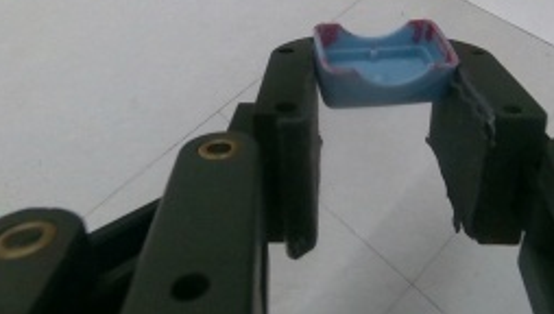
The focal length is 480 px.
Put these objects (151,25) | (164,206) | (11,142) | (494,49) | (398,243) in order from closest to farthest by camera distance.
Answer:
1. (164,206)
2. (398,243)
3. (494,49)
4. (11,142)
5. (151,25)

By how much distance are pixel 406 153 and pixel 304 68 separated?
0.242 ft

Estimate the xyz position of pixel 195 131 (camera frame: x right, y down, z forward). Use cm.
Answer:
(-2.9, -0.9, 17.7)

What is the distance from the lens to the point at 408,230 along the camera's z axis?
14.1 centimetres

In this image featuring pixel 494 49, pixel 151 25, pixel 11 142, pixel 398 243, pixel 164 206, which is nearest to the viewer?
pixel 164 206

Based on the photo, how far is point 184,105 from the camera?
18.4cm

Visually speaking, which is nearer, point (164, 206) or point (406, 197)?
point (164, 206)

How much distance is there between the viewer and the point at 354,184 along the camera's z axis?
6.02 inches

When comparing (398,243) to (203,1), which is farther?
(203,1)

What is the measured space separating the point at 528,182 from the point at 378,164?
0.08 m

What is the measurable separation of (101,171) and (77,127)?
2.5 centimetres

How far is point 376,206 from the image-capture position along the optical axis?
147 mm

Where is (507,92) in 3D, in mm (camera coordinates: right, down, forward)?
(43, -12, 82)

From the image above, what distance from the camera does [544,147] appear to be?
0.07m

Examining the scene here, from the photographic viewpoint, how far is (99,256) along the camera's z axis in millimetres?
74

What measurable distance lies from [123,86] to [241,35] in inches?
1.98

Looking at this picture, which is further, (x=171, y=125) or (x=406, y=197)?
(x=171, y=125)

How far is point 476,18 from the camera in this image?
0.18 meters

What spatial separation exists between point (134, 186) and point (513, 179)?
127 millimetres

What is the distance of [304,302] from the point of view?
5.41 inches

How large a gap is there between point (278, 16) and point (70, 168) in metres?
0.10

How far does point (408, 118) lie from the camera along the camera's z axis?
161 mm

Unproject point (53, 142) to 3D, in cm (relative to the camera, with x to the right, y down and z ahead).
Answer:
(-8.1, -0.6, 18.7)
